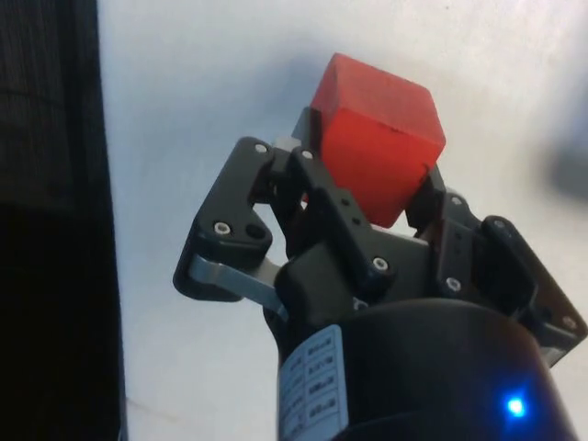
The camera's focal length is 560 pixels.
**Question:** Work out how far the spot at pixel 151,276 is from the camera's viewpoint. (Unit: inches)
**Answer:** It's roughly 16.4 inches from the lens.

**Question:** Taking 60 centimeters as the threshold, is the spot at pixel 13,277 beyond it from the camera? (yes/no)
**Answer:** Yes

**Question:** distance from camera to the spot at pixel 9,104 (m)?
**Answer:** I'd estimate 1.241 meters.

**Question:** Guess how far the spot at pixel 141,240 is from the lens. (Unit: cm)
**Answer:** Around 39.4 centimeters.

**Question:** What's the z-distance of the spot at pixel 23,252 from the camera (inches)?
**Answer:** Approximately 53.9 inches.

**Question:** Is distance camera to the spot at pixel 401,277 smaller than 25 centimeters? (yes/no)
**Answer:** Yes

